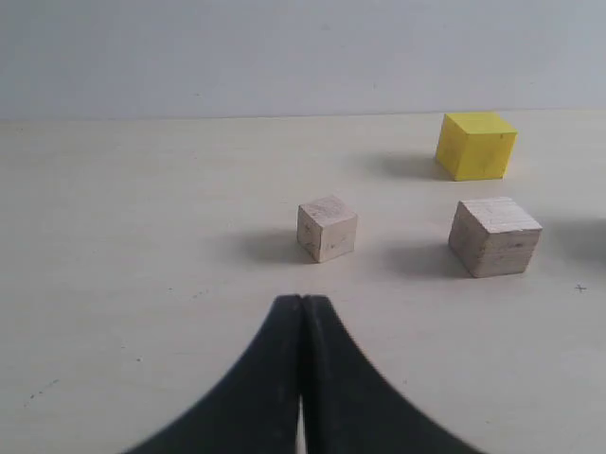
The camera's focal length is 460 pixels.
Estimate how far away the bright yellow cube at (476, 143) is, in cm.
55.1
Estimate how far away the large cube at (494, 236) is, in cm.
40.5
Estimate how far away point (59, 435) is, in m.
0.278
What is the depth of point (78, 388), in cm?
30.4
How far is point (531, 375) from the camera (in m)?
0.325
